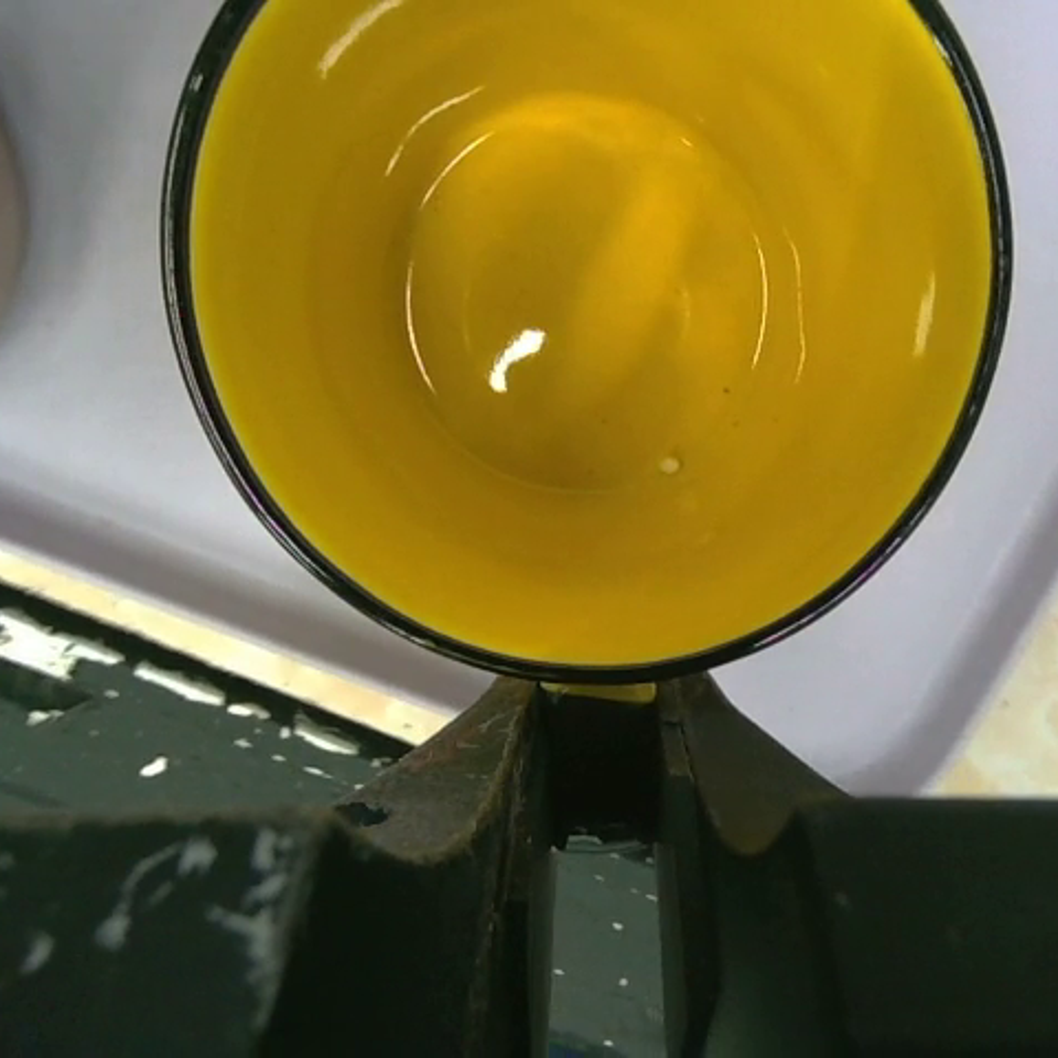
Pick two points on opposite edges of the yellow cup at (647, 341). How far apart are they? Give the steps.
Actual size ~ 8.4 cm
Endpoints: (177, 341), (999, 341)
Size in pixels = 999 - 177 = 822 px
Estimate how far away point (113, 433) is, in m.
0.17
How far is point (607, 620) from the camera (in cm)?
10.1
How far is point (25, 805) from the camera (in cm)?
19.4
